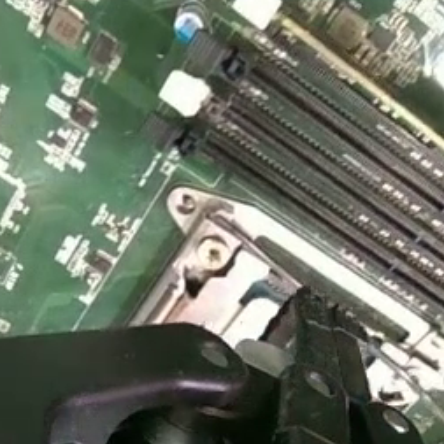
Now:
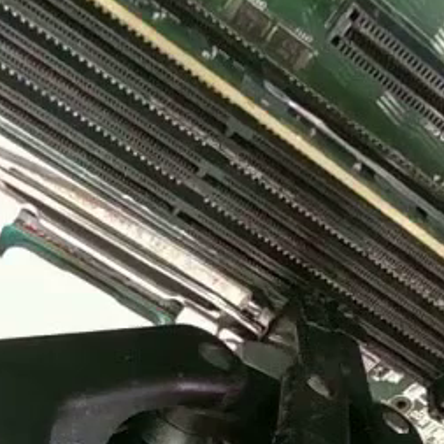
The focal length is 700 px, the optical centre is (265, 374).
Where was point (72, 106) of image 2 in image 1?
[320, 189]
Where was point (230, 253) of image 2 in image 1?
[427, 298]
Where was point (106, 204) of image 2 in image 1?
[334, 264]
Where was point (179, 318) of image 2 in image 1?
[379, 350]
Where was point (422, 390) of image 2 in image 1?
out of view
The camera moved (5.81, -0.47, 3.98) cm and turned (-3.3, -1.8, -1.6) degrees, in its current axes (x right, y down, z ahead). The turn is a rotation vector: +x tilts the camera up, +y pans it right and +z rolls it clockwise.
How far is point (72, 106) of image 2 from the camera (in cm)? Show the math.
In image 1: (320, 189)
Lens distortion: small
With the camera's turn undone = (320, 189) rotated by (3.3, 1.8, 1.6) degrees = (349, 146)
Disparity in x = 349 - 72 = 277 px
Pixels from centre = 349 - 265 = 84 px
Depth = (focal length * move right - pixels from centre * move ahead) / disparity = (700 * 5.81 - 84 * 3.98) / 277 = (4067 - 334.32) / 277 = 3732.68 / 277 = 13.5 cm
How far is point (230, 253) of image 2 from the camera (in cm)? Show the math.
In image 1: (427, 298)
Lens distortion: small
With the camera's turn undone = (427, 298) rotated by (3.3, 1.8, 1.6) degrees = (454, 261)
Disparity in x = 454 - 230 = 224 px
Pixels from centre = 454 - 265 = 189 px
Depth = (focal length * move right - pixels from centre * move ahead) / disparity = (700 * 5.81 - 189 * 3.98) / 224 = (4067 - 752.22) / 224 = 3314.78 / 224 = 14.8 cm
